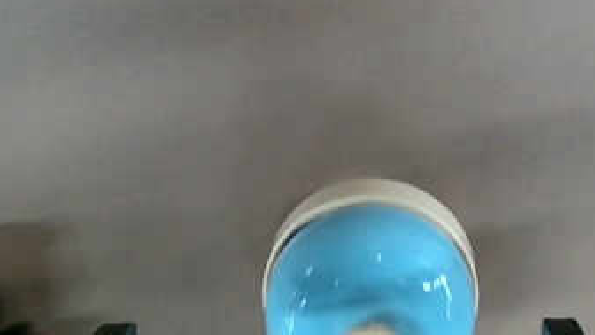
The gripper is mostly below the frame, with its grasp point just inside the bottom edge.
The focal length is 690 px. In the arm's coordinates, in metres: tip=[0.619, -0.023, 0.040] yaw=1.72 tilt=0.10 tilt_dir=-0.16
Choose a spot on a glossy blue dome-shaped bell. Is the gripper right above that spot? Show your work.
Glossy blue dome-shaped bell: at (370, 288)
Spot straight below the gripper: (342, 311)
Offset right in the image ≈ 0.008 m
Offset up in the image ≈ 0.005 m
Image right, in the arm's axes = (cos(yaw), sin(yaw)) = (cos(1.72), sin(1.72)) = (-0.149, 0.989)
Image up, in the arm's axes = (-sin(yaw), cos(yaw)) = (-0.989, -0.149)
Move = offset right * image right + offset up * image up = 0.008 * (-0.149, 0.989) + 0.005 * (-0.989, -0.149) = (-0.006, 0.007) m
Target = tip + move = (0.619, -0.023) + (-0.006, 0.007) = (0.613, -0.016) m
Distance to move = sqrt((-0.006)^2 + 0.007^2) = 0.009 m
Lined up (within 0.02 m)? 0.009 < 0.02, so yes
